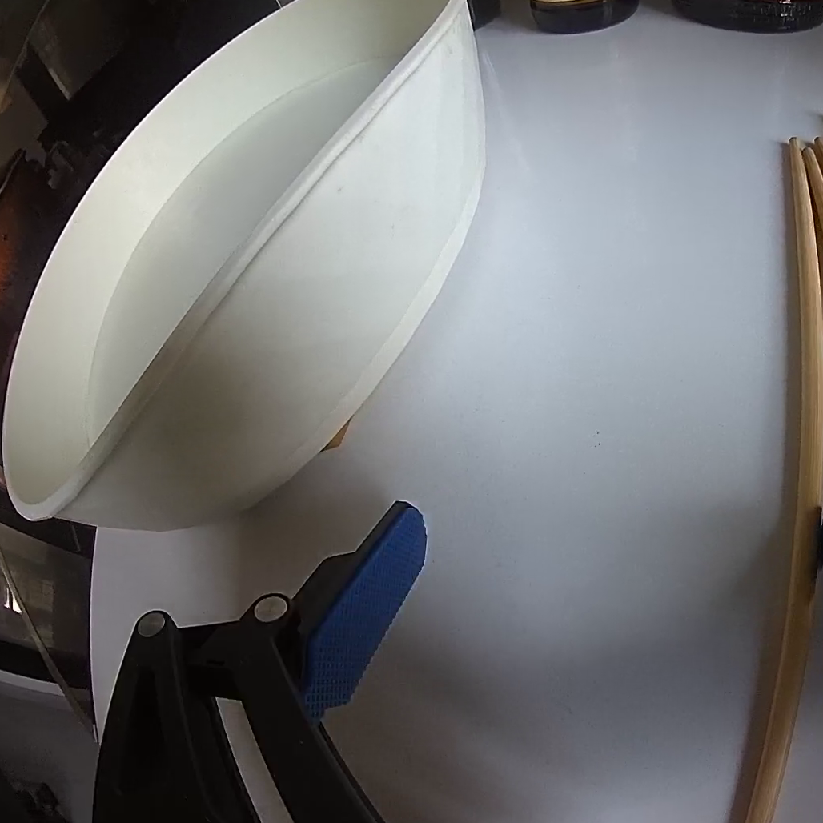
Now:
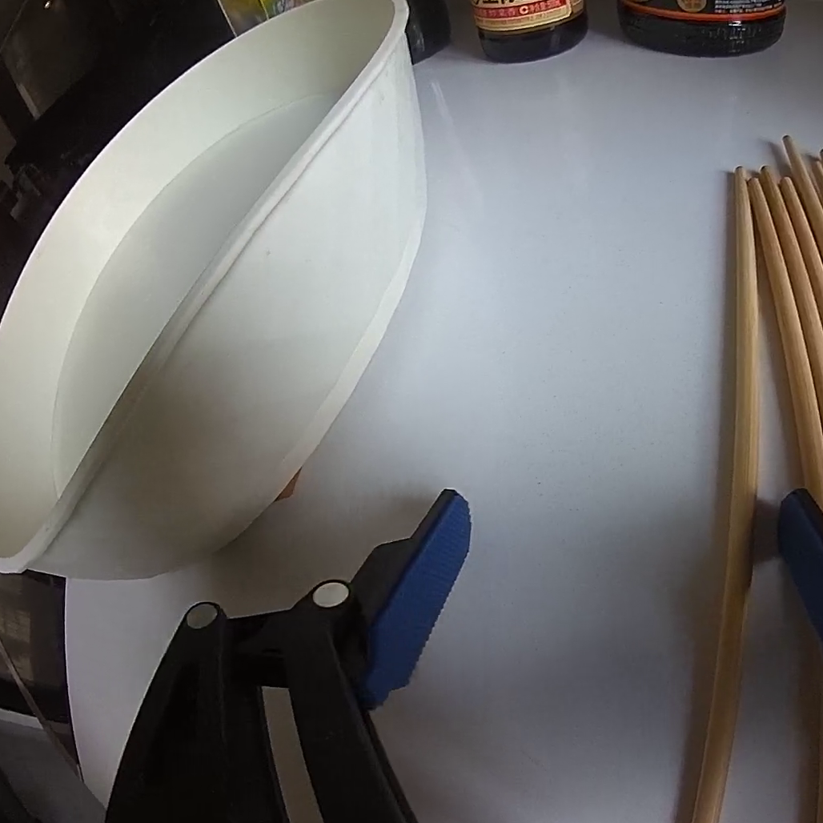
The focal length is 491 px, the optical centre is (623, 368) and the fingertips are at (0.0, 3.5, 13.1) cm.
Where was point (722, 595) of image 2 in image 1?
[788, 583]
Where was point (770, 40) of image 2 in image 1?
[819, 18]
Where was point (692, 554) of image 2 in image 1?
[755, 537]
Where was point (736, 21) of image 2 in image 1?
out of view
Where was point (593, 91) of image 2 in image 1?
[646, 63]
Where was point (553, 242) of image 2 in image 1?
[610, 206]
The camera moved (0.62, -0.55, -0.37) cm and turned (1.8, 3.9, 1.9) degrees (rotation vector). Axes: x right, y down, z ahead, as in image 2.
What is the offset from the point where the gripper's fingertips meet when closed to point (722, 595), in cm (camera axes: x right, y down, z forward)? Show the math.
Same point in image 1: (788, 583)
Lens distortion: too large to triangulate
Depth by eye ≈ 11.2 cm
Right of the camera ≈ 2.5 cm
Down from the camera ≈ 5.7 cm
Offset = (right, down, depth) − fingertips = (2.5, 5.7, 11.2) − (0.0, 3.5, 13.1) = (2.5, 2.2, -1.9) cm
Is that point where the fingertips would close? maybe
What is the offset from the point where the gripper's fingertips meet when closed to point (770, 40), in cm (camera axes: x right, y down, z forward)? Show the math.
Same point in image 1: (819, 18)
Lens distortion: too large to triangulate
Depth by eye ≈ 22.8 cm
Right of the camera ≈ 8.5 cm
Down from the camera ≈ -18.9 cm
Offset = (right, down, depth) − fingertips = (8.5, -18.9, 22.8) − (0.0, 3.5, 13.1) = (8.5, -22.4, 9.7) cm
Is that point where the fingertips would close? no
